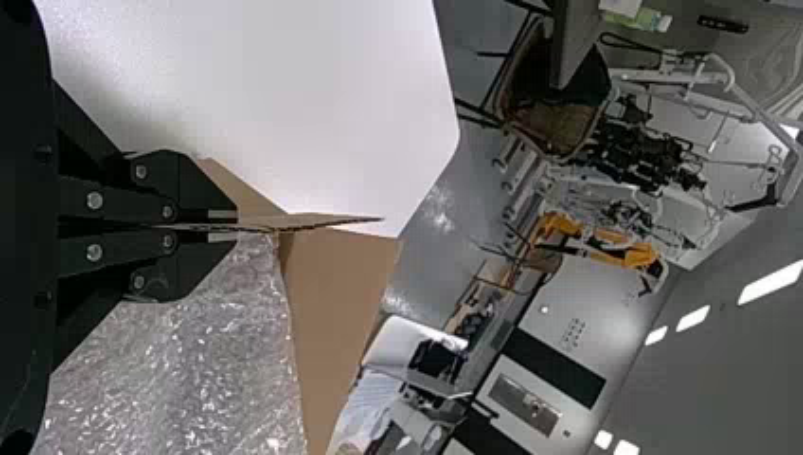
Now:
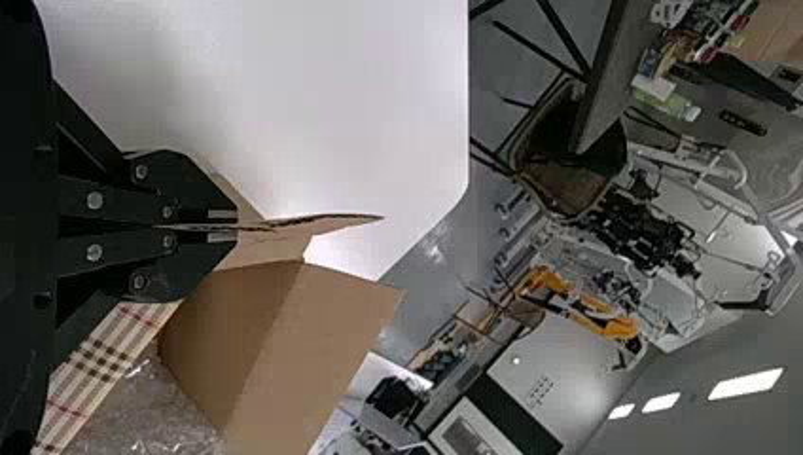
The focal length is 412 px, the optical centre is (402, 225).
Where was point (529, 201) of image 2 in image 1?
[525, 150]
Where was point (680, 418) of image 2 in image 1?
[713, 329]
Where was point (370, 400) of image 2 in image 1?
[412, 366]
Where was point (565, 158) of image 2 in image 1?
[549, 97]
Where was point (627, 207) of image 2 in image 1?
[621, 133]
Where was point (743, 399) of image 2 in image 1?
[771, 297]
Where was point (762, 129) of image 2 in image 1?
[743, 26]
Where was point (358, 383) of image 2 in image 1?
[394, 348]
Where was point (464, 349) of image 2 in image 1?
[492, 308]
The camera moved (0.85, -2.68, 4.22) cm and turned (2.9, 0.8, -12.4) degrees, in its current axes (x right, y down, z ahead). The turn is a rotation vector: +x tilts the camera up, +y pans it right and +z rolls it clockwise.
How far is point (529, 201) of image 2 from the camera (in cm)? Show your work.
In image 1: (525, 150)
Lens distortion: small
Without the rotation = (525, 150) rotated by (-2.9, -0.8, 12.4) degrees = (529, 199)
Shift in y = 199 - 201 = -2 px, too small to triangulate
Depth by eye ~ 381.3 cm
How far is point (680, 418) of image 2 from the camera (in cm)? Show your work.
In image 1: (713, 329)
Lens distortion: small
Without the rotation = (713, 329) rotated by (-2.9, -0.8, 12.4) degrees = (678, 415)
Shift in y = 415 - 418 = -3 px, too small to triangulate
Depth by eye ~ 517.9 cm
